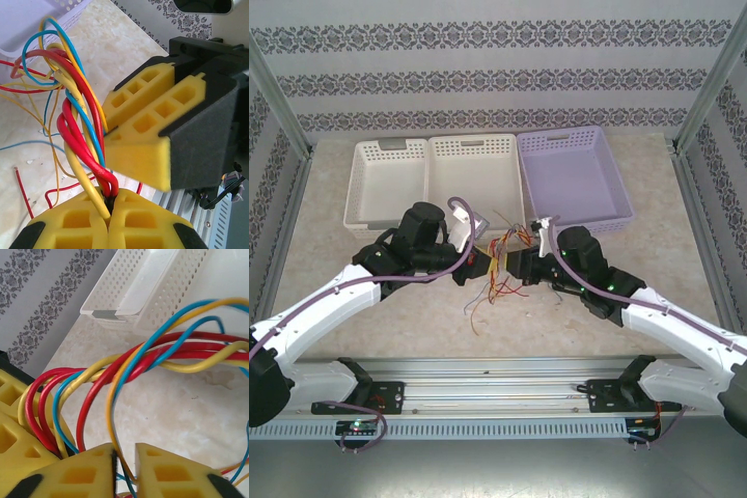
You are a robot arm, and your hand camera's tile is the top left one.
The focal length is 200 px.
Q: Please identify which of the spot at (160,106) and the spot at (200,221) is nearest the camera.
A: Looks like the spot at (160,106).
Q: How much distance separates the camera from the spot at (58,155)?
A: Roughly 30.3 cm.
Q: Range to the spot at (109,196)?
A: It's roughly 8.1 cm from the lens.
Q: How far is the spot at (44,205) from me, looking through this camera?
A: It's roughly 26.3 cm from the lens.
Q: What distance is the spot at (237,100) from the camera at?
A: Somewhere near 10.5 cm.
Q: Give me the depth of the spot at (181,200).
A: It's roughly 38.9 cm from the lens.
Q: In the actual world, the spot at (237,100) is how far from the spot at (44,205)?
A: Roughly 25.7 cm.
Q: Next, the distance between the spot at (200,221) and the spot at (58,155).
A: Best guess: 28.7 cm.
